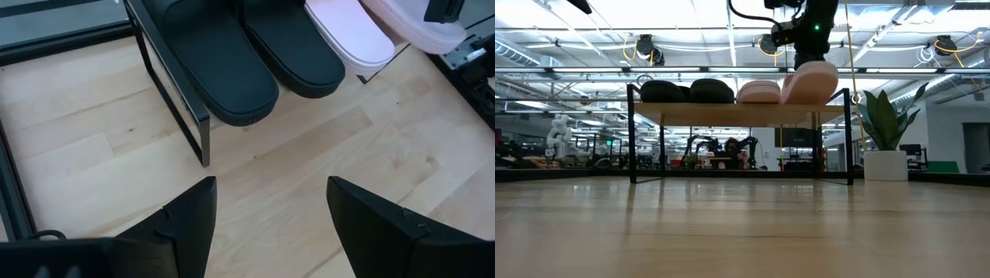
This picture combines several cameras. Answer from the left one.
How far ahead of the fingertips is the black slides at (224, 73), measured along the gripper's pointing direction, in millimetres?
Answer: Approximately 163 mm
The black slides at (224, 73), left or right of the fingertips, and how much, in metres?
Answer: Left 0.036 m
